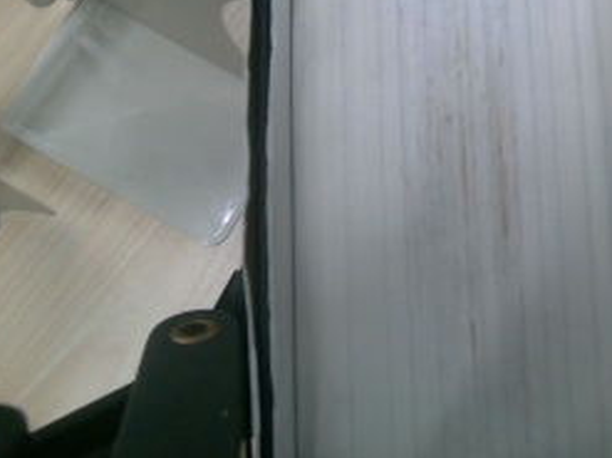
Say the depth of the book at pixel (472, 206).
(A) 47.5 centimeters (B) 12.4 centimeters (C) 24.3 centimeters (D) 6.3 centimeters
Answer: (D) 6.3 centimeters
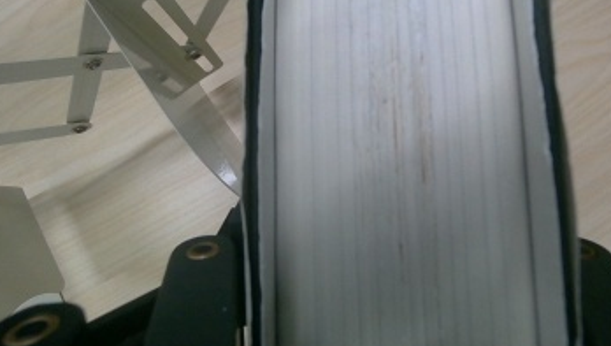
Say the depth of the white page block at pixel (399, 143).
(A) 4.3 centimeters (B) 6.4 centimeters
Answer: (B) 6.4 centimeters
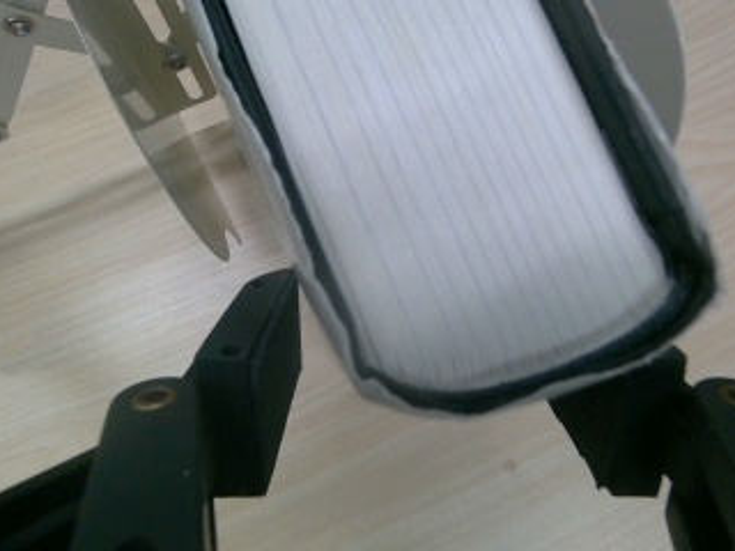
Say the depth of pixel (196, 60).
(A) 37.1 centimeters (B) 21.9 centimeters
Answer: (B) 21.9 centimeters
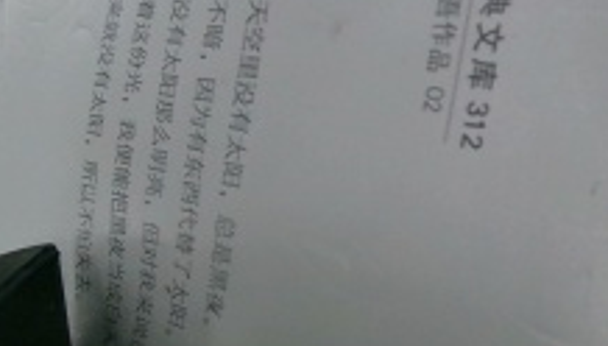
Say the depth of pixel (500, 191).
(A) 6.2 centimeters (B) 3.0 centimeters
Answer: (A) 6.2 centimeters
